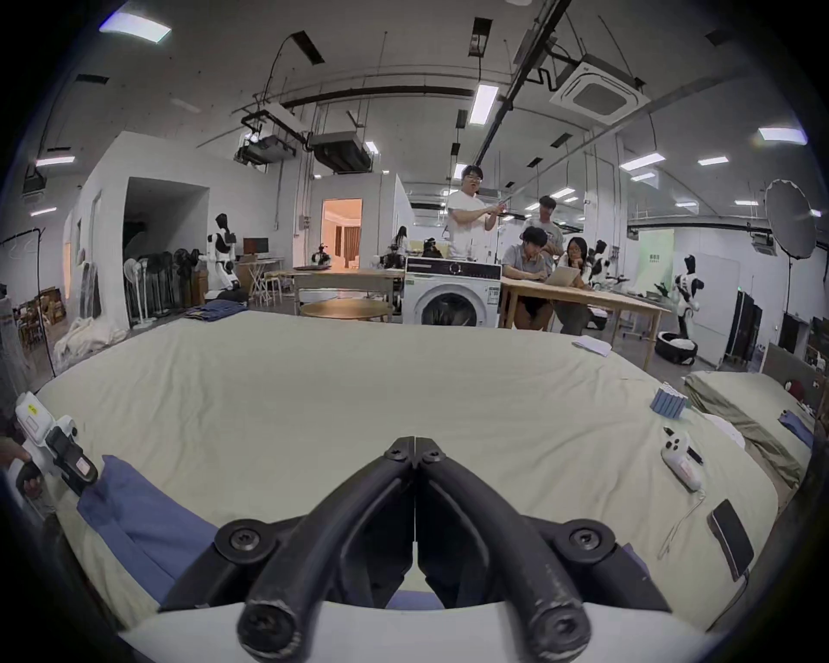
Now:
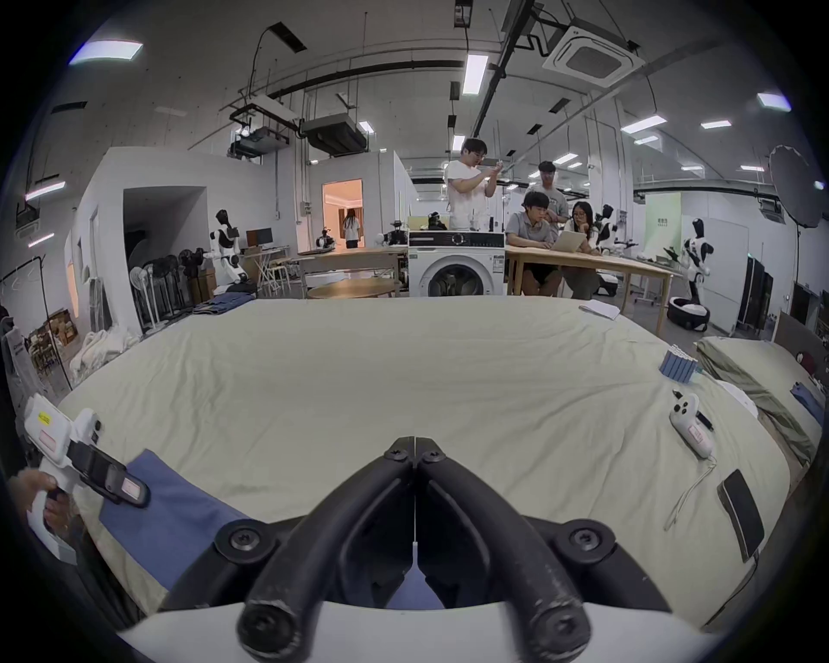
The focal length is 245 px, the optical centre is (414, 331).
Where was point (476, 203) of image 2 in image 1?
[474, 234]
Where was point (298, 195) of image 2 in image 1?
[298, 208]
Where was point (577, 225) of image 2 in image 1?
[571, 260]
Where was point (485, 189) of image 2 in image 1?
[486, 223]
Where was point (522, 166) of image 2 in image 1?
[519, 198]
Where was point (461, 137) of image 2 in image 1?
[463, 166]
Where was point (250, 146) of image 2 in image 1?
[257, 153]
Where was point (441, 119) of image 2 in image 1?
[445, 146]
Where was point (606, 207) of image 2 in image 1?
[600, 243]
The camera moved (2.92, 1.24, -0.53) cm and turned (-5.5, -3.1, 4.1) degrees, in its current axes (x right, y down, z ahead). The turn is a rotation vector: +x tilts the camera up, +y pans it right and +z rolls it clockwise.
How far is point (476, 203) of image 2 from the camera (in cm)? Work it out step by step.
Match in image 1: (474, 234)
Lens distortion: too large to triangulate
Depth ≈ 183.6 cm
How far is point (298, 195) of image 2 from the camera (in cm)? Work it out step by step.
Match in image 1: (298, 208)
Lens distortion: too large to triangulate
Depth ≈ 507.2 cm
